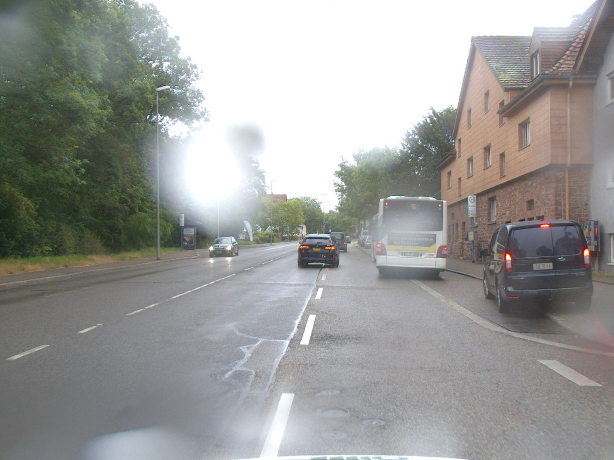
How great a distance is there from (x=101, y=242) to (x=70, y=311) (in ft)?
94.0

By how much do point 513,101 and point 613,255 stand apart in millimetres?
7696

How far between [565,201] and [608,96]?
3811 millimetres

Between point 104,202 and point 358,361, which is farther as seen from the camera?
point 104,202

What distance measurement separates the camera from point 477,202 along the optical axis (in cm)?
3424

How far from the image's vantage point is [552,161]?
73.6 feet

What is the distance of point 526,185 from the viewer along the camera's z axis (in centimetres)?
2611

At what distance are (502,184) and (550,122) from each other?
7.46 meters

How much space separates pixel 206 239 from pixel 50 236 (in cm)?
4175

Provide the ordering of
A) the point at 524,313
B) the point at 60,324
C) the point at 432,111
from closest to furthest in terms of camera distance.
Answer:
1. the point at 60,324
2. the point at 524,313
3. the point at 432,111

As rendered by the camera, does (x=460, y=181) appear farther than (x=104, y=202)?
No

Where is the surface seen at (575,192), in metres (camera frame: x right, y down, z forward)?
(9.91, -1.32, 22.60)

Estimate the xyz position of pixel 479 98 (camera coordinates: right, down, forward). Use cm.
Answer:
(940, -686, 3348)

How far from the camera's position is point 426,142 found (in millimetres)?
47677

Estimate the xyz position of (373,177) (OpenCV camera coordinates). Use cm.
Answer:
(555, -417, 5166)

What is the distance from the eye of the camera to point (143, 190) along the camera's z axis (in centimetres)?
4046

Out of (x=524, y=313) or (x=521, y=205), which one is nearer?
(x=524, y=313)

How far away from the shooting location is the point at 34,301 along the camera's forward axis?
14.4 meters

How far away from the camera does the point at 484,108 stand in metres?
32.4

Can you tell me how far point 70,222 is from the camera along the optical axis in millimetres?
37835

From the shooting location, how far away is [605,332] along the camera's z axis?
9.75 m

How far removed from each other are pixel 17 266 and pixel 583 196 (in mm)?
21865

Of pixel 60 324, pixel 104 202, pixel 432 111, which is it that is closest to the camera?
pixel 60 324
